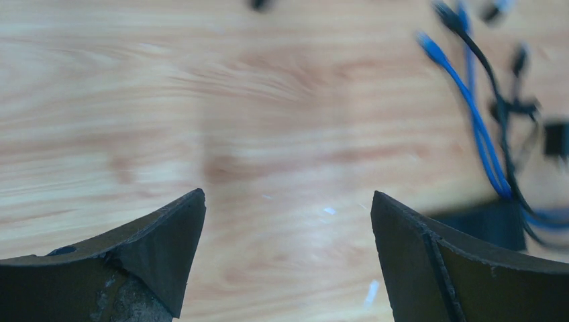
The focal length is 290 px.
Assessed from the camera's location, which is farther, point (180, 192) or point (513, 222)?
point (513, 222)

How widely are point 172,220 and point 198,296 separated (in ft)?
0.687

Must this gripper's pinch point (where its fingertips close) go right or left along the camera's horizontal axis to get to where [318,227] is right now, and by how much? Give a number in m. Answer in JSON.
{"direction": "right", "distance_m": 0.032}

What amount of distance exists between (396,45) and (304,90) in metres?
0.124

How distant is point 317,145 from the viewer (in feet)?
1.010

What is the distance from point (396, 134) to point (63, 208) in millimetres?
339

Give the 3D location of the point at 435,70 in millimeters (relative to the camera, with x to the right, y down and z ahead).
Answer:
(172, -111, 340)

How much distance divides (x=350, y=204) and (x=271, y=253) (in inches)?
3.89

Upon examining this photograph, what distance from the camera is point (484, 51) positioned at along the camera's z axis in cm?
35.5

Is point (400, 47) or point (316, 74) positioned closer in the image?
point (316, 74)

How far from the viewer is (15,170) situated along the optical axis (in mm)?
249

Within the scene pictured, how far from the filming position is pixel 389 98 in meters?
0.327

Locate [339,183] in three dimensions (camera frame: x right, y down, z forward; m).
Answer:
(0.053, 0.021, 0.313)

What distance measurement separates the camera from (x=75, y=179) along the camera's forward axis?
0.849ft

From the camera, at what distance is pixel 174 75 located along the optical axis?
278 mm

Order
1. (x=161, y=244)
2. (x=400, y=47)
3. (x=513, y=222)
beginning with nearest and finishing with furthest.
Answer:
(x=161, y=244)
(x=400, y=47)
(x=513, y=222)

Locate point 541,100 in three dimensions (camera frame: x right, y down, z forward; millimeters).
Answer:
(329, -83, 374)

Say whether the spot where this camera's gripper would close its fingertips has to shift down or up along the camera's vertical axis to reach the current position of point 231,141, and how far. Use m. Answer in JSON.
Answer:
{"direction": "up", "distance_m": 0.040}

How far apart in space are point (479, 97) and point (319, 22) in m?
0.218

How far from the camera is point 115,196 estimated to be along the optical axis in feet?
0.872

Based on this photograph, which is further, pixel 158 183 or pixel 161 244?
pixel 158 183

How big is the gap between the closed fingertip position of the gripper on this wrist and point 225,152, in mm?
154

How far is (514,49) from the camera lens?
0.365m

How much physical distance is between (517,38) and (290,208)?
14.24 inches

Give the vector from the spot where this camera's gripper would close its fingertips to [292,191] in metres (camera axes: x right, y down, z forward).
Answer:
(0.005, 0.012, 0.153)

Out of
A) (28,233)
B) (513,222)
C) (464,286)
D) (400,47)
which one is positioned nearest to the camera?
(464,286)

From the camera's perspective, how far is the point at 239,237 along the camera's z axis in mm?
290
